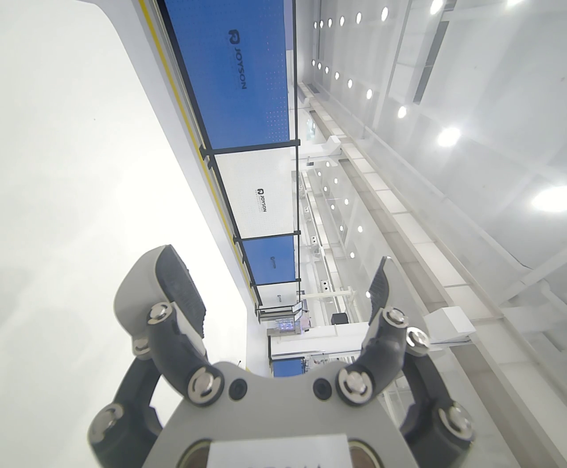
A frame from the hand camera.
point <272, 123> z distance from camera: 7 ft
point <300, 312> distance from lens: 15 ft
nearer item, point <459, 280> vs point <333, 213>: Point <459, 280>
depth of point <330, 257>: 20 ft
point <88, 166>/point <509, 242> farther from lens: Point <509, 242>
